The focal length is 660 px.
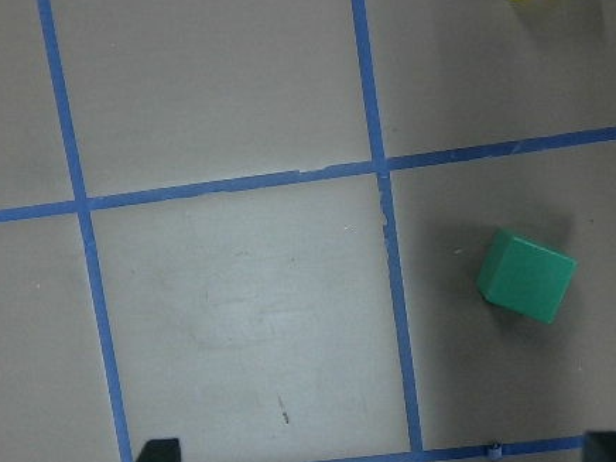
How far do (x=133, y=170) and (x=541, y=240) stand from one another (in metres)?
0.321

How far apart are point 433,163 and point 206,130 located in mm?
176

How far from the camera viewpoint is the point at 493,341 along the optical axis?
51.3 centimetres

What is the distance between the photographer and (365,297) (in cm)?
51.6

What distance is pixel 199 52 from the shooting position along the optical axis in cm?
49.9

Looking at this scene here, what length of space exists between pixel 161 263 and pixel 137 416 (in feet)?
0.430

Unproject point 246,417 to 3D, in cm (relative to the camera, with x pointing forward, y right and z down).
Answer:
(54.1, -5.0, 15.2)

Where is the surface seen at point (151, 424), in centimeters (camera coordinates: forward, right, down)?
(54.9, -12.9, 16.0)

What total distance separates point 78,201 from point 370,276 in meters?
0.239

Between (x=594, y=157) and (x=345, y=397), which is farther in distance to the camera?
(x=345, y=397)

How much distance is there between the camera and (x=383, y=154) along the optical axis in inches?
19.62

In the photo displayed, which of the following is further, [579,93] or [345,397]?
[345,397]

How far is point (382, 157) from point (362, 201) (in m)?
0.037

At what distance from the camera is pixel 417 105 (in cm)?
49.0

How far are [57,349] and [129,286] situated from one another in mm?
83

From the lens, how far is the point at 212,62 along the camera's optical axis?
499 millimetres

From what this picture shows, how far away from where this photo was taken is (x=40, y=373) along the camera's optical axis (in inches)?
21.69

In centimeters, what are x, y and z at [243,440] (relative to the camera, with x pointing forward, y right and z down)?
(54.4, -5.3, 17.2)

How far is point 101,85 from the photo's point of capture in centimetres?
51.0

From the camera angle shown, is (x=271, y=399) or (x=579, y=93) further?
(x=271, y=399)

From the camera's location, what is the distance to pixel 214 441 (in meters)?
0.547
